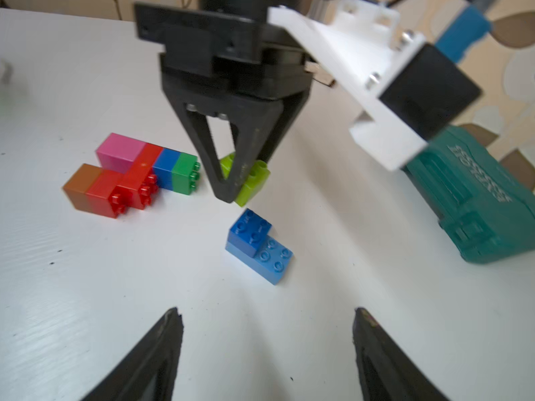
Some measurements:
(1) Figure out the distance from the fingertips to the lime lego brick at (252, 183).
A) 2.6 centimetres
B) 9.6 centimetres
C) 5.0 centimetres
Solution: B) 9.6 centimetres
